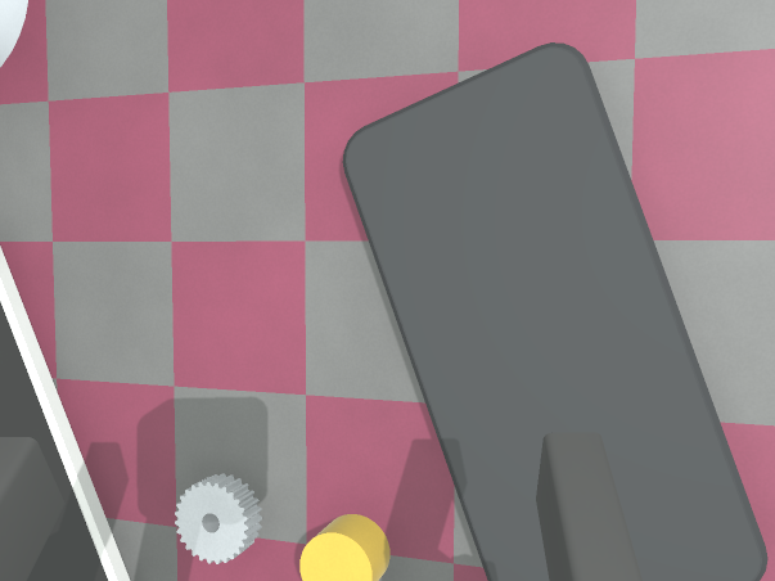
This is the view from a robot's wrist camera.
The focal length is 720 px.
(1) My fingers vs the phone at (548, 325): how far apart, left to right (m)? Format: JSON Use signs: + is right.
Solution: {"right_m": 0.055}
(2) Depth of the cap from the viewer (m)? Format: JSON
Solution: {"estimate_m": 0.200}
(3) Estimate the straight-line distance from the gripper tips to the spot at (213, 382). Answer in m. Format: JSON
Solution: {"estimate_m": 0.114}
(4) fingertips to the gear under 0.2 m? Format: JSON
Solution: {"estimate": true}
